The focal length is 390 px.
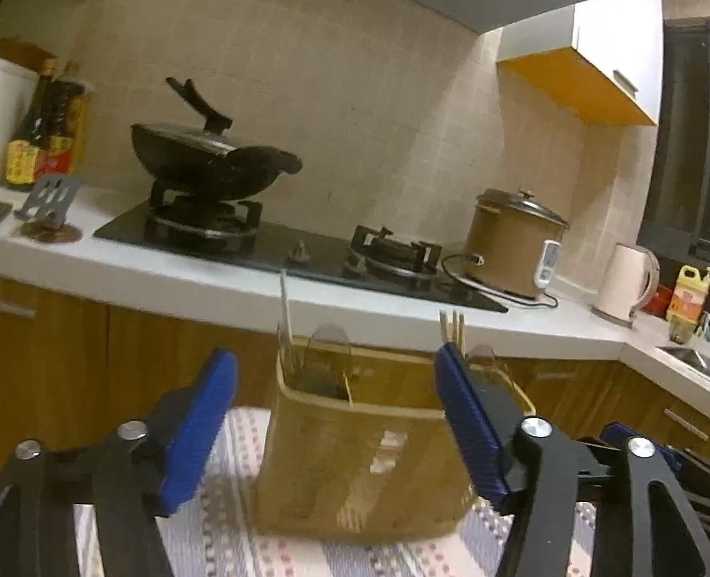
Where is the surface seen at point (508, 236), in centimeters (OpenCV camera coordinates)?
(38.0, -12.3, 89.2)

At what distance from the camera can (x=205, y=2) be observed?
2.433 ft

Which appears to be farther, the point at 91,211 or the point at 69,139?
the point at 69,139

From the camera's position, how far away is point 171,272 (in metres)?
0.42

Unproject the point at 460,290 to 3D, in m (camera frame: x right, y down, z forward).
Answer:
(0.216, 0.006, 0.771)

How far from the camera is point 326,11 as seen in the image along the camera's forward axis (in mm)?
850

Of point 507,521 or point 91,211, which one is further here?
point 91,211

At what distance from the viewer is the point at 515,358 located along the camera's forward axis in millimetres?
646

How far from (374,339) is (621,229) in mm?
1265

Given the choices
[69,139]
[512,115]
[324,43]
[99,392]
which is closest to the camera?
[99,392]

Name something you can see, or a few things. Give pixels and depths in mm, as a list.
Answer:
- kettle [623, 291]: 963 mm

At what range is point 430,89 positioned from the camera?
3.343ft

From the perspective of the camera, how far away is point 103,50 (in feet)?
2.28

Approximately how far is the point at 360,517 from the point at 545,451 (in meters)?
0.24

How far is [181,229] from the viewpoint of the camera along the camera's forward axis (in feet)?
1.96

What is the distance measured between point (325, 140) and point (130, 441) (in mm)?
1006

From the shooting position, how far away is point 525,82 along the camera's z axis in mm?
1108

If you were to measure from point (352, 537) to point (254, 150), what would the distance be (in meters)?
0.45
